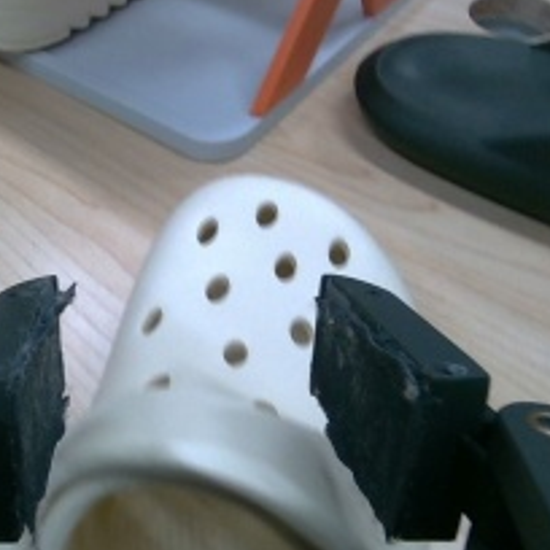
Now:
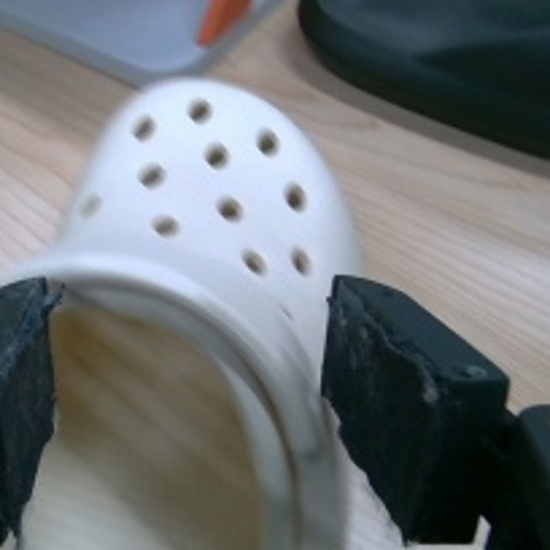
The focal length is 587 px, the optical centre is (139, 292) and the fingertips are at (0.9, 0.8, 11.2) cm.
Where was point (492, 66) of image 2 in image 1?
out of view
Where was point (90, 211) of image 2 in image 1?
[152, 326]
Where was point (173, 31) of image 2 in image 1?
[226, 99]
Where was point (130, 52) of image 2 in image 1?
[181, 120]
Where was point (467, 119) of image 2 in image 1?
[539, 209]
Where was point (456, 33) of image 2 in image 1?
[529, 118]
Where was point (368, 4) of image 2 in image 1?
[430, 79]
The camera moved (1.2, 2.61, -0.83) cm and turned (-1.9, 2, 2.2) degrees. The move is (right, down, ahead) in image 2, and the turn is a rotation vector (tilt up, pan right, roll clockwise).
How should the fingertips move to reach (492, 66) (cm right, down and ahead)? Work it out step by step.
Match in image 1: out of view, so can't triangulate
Depth by eye ≈ 23.3 cm
Right of the camera ≈ 14.1 cm
Down from the camera ≈ -9.1 cm
From the fingertips = (right, down, depth) - fingertips = (14.1, -9.1, 23.3) - (0.9, 0.8, 11.2) = (13.2, -9.9, 12.1) cm
Is that point where the fingertips would close? no
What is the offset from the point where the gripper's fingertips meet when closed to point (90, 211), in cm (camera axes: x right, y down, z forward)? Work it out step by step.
Match in image 1: (152, 326)
Lens distortion: small
Without the rotation = (152, 326) rotated by (1.9, -2, -2.2) degrees = (132, 306)
Disparity in y = 306 - 211 = 95 px
Pixels from centre = 306 - 292 = 14 px
Depth = (focal length × move down - pixels from centre × move ahead) / disparity = (587 × 2.61 - 14 × (-0.83)) / 95 = (1532.07 - (-11.62)) / 95 = 1543.69 / 95 = 16.2 cm
Right of the camera = (x - centre x) × depth / focal length = (90 - 139) × 16.2 / 587 = -1.4 cm
Down from the camera = (y - centre y) × depth / focal length = (211 - 292) × 16.2 / 587 = -2.2 cm
From the fingertips = (right, down, depth) - fingertips = (-1.4, -2.2, 16.2) - (0.9, 0.8, 11.2) = (-2.3, -3.0, 5.0) cm
Is that point where the fingertips would close? no
